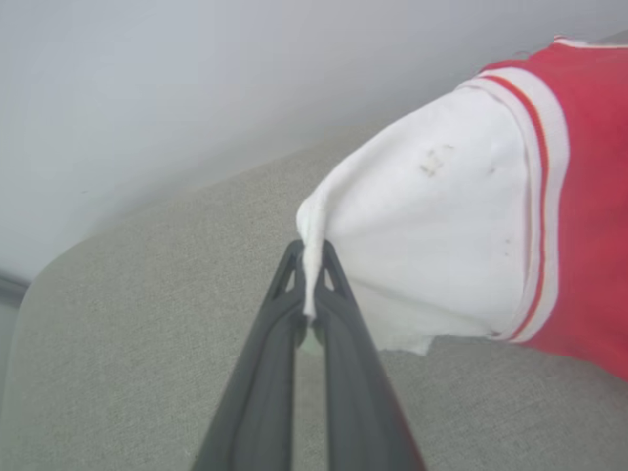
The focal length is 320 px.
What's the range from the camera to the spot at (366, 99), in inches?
About 23 inches

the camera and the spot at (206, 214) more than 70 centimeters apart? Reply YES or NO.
NO

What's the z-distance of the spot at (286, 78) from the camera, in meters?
About 0.50 meters

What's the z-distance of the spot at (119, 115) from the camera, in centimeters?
About 46 centimeters

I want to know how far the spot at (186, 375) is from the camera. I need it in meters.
About 0.29 meters

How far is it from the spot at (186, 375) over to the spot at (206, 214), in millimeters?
About 181 millimeters

